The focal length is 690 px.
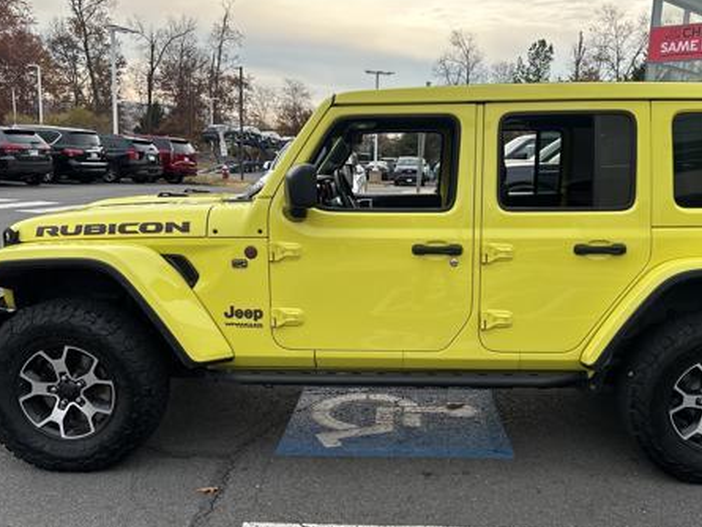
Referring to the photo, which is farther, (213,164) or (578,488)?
(213,164)

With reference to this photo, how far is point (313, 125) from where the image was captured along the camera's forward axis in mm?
3505

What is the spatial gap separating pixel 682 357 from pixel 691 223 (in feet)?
2.15

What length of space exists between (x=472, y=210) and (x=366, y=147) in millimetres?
836

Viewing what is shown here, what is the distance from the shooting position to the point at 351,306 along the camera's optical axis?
11.3 feet

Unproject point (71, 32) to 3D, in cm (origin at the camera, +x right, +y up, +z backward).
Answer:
(-2135, 1775, -5581)

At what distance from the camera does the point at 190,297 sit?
3.50 m

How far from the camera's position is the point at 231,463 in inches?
146

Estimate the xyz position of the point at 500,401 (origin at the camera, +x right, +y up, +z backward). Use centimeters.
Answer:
(101, -93, -454)

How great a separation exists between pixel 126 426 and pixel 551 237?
7.59 ft

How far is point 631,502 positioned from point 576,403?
135 cm

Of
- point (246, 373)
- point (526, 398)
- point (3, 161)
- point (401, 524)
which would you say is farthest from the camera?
point (3, 161)

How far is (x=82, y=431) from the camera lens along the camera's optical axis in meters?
3.67

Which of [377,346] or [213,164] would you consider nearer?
[377,346]

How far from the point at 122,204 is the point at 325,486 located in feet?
6.42

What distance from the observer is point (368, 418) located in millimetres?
4256

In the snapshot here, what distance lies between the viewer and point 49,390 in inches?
144

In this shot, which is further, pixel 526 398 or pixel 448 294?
pixel 526 398

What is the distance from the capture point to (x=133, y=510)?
10.6 ft

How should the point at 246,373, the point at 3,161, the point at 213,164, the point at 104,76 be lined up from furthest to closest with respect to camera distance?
1. the point at 104,76
2. the point at 213,164
3. the point at 3,161
4. the point at 246,373

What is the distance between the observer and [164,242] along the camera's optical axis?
11.5 ft

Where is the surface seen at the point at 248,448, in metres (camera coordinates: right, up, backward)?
(-0.57, -1.03, -3.88)

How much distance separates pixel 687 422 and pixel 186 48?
61.9 metres
